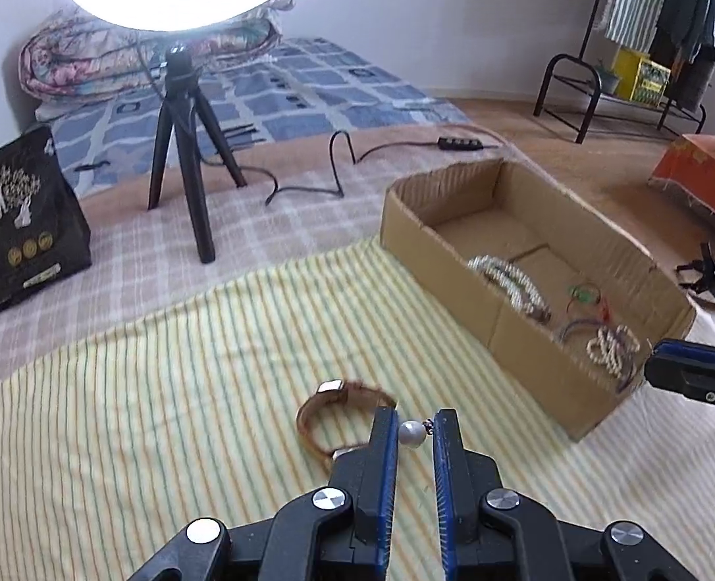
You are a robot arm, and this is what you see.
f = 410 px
- Need depth of pixel (640, 110) from the camera. In cm, please. Leave out the unit.
= 207
- I want to know how far pixel (324, 229) is from the camera. In cm, please. Leave out the unit.
= 40
- How far away from the viewer does pixel (571, 22) sit? In cm, please. Leave out the unit.
= 163
- please estimate depth for pixel (572, 161)
In cm, please. Leave out the unit.
= 141
- how far away is pixel (671, 179) from the camera in this shot
In cm, please. Leave out the unit.
= 124
- How far away from the viewer does pixel (294, 197) sit? In cm, please. Leave out the unit.
= 44
- Distance from pixel (640, 110) to pixel (434, 84)? In cm, please. Leave out the unit.
= 159
